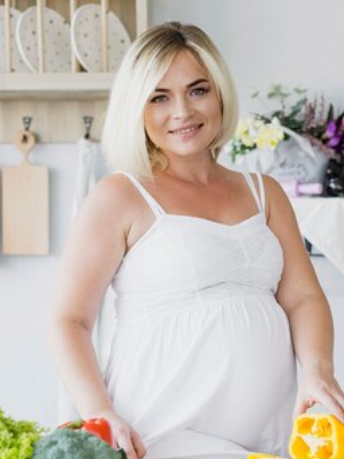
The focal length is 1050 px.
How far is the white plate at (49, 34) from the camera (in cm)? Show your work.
Edge pixels: (45, 6), (45, 72)
True size ≈ 19.5 cm
Size in pixels = 72 - 6 = 66 px
Distance from the camera = focal length × true size / size in pixels = 1050 × 19.5 / 66 = 310.2 cm
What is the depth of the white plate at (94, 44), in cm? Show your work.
Edge pixels: (99, 4), (99, 72)
True size ≈ 20.1 cm
Size in pixels = 72 - 4 = 68 px
Distance from the camera = focal length × true size / size in pixels = 1050 × 20.1 / 68 = 310.4 cm
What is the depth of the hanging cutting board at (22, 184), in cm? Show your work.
Edge pixels: (25, 128), (25, 255)
True size ≈ 39.9 cm
Size in pixels = 255 - 128 = 127 px
Distance from the camera = focal length × true size / size in pixels = 1050 × 39.9 / 127 = 329.9 cm
